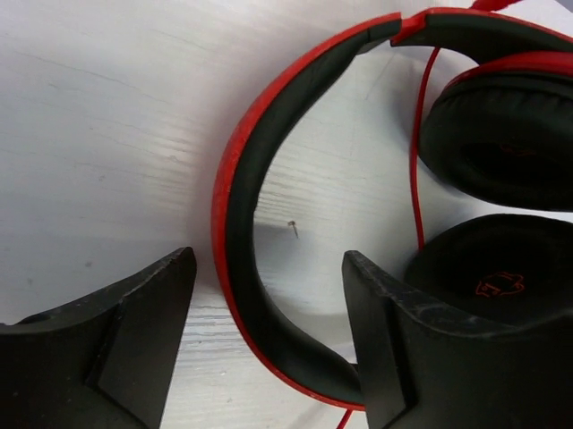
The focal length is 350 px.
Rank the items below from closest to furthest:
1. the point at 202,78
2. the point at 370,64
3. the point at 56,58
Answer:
the point at 56,58 → the point at 202,78 → the point at 370,64

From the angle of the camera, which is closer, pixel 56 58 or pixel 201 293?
pixel 56 58

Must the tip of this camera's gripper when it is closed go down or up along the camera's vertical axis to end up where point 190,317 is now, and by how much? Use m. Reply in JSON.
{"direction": "down", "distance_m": 0.028}

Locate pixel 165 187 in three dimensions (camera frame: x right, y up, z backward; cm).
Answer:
(-4.7, 1.3, -14.4)

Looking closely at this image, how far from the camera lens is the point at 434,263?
185 mm

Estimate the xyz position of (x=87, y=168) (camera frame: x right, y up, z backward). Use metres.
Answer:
(-0.073, 0.019, -0.132)

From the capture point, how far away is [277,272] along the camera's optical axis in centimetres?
17.1

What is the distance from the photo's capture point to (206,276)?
6.19 inches

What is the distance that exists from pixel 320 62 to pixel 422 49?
78 millimetres

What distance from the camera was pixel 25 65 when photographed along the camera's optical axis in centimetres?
11.9

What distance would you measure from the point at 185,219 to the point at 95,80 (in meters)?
0.062

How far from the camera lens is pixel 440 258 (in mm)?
184

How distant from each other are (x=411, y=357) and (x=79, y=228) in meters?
0.124

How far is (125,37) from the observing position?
129 millimetres

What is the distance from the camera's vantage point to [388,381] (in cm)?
8.4

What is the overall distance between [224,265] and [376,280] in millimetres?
61

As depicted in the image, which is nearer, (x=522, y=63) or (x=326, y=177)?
(x=522, y=63)

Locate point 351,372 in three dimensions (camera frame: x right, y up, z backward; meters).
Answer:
(0.035, -0.075, -0.170)

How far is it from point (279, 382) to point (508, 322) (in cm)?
11.1

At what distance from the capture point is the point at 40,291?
13.2 cm

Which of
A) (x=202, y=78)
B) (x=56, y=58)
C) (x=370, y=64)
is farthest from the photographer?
(x=370, y=64)

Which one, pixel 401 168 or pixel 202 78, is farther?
pixel 401 168

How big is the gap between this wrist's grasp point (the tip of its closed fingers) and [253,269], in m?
0.008

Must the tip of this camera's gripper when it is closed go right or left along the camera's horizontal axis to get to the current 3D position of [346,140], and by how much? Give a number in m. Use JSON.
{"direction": "right", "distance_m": 0.039}

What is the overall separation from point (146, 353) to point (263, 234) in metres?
0.079

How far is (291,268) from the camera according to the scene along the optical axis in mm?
174

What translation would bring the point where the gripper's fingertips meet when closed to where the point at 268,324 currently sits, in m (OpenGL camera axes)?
(0.000, -0.030, -0.003)
